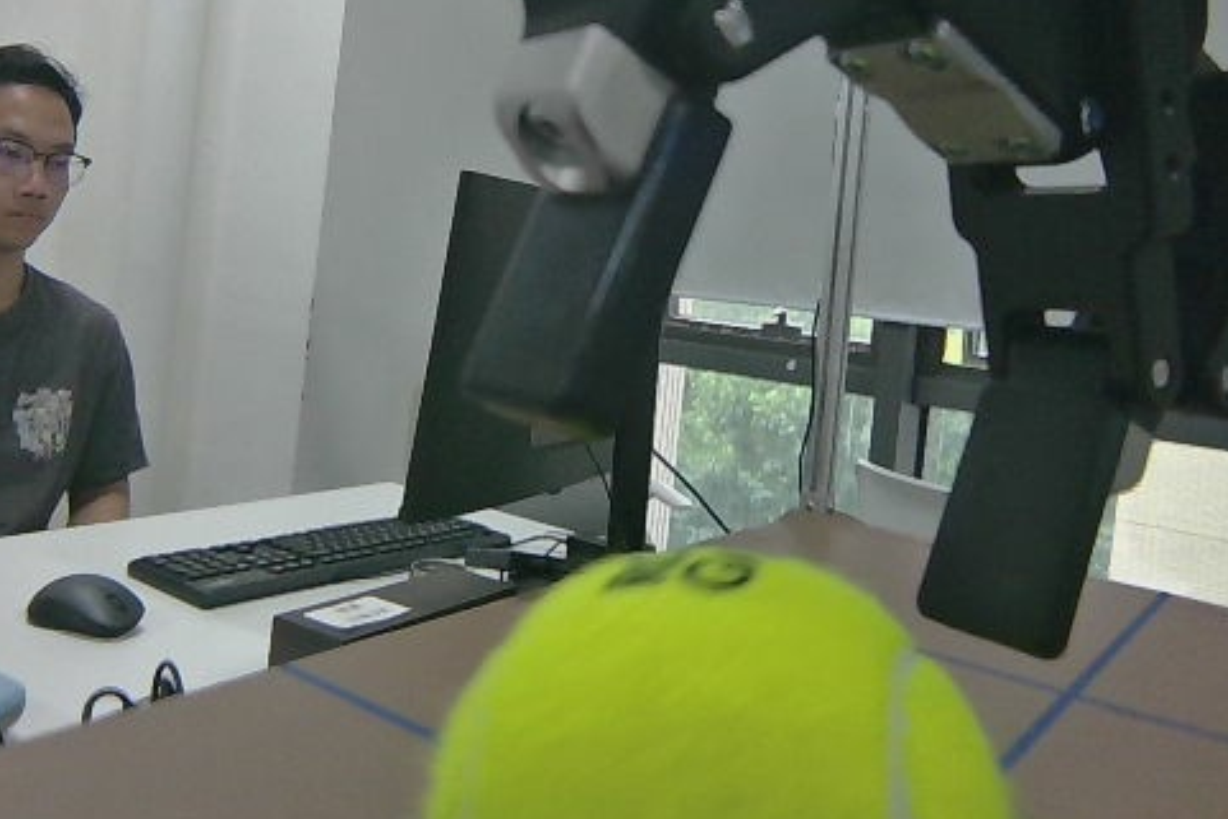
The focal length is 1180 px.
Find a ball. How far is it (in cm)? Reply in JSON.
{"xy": [716, 710], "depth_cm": 11.2}
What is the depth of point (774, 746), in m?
0.11
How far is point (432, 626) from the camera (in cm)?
87.0
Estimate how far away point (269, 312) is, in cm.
239.1
